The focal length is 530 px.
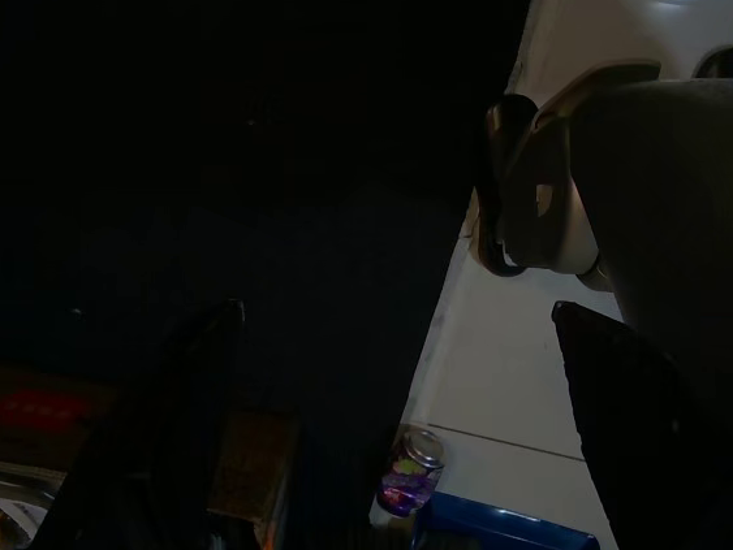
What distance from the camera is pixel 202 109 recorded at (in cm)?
54.3

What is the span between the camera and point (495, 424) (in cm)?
68.0

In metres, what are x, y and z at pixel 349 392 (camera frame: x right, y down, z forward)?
(-0.021, 0.145, 0.659)

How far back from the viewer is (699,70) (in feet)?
1.68

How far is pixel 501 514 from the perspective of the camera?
0.72 metres

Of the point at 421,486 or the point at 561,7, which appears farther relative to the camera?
the point at 421,486

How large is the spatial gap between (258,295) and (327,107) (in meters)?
0.23

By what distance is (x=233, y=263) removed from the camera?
60.5 centimetres

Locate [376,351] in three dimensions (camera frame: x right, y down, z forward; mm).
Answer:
(13, 92, 640)

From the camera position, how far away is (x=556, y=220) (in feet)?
0.73

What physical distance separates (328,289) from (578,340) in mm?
522

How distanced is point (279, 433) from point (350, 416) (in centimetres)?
9.1

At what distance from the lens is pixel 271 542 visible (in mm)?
591

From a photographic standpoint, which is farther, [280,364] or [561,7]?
[280,364]

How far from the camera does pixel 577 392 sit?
0.10 meters

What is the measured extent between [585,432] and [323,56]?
49.7 centimetres

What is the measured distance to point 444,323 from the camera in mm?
636

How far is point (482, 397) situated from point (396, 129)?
348 mm

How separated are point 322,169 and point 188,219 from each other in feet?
0.53

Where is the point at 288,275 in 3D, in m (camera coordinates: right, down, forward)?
(-0.089, 0.000, 0.609)

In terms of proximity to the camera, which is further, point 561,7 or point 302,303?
point 302,303
